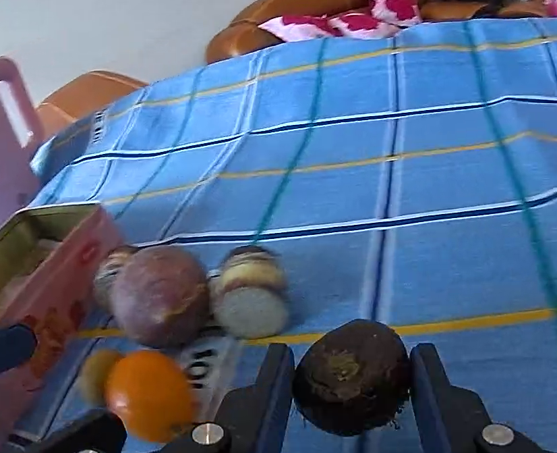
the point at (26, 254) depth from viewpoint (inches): 13.3
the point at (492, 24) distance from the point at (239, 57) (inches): 11.4
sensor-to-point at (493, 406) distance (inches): 4.6
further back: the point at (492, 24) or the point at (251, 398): point at (492, 24)
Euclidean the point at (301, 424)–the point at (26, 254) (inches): 12.6
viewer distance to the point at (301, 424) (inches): 5.6
